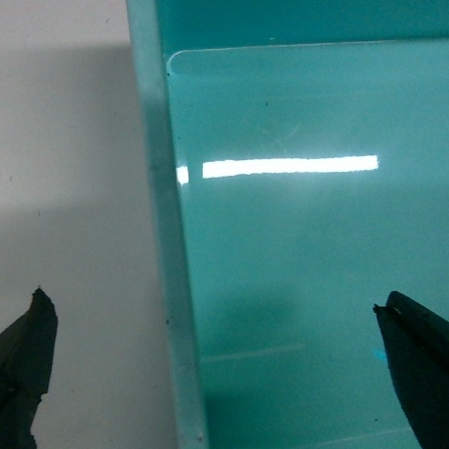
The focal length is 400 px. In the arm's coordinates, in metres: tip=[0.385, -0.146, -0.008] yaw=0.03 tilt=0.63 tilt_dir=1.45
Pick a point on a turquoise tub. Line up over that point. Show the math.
Turquoise tub: at (316, 111)
Spot straight below the gripper: (192, 294)
Offset right in the picture ~ 0.053 m
Offset up in the picture ~ 0.073 m
Picture right, in the arm's axes = (cos(yaw), sin(yaw)) = (cos(0.03), sin(0.03)) = (1.000, 0.030)
Picture up, in the arm's axes = (-sin(yaw), cos(yaw)) = (-0.030, 1.000)
Move = offset right * picture right + offset up * picture up = 0.053 * (1.000, 0.030) + 0.073 * (-0.030, 1.000) = (0.051, 0.075) m
Goal = tip + move = (0.385, -0.146) + (0.051, 0.075) = (0.436, -0.071) m
Length of the move = sqrt(0.051**2 + 0.075**2) = 0.091 m
Lined up before the move (within 0.02 m)? 0.091 >= 0.02, so no
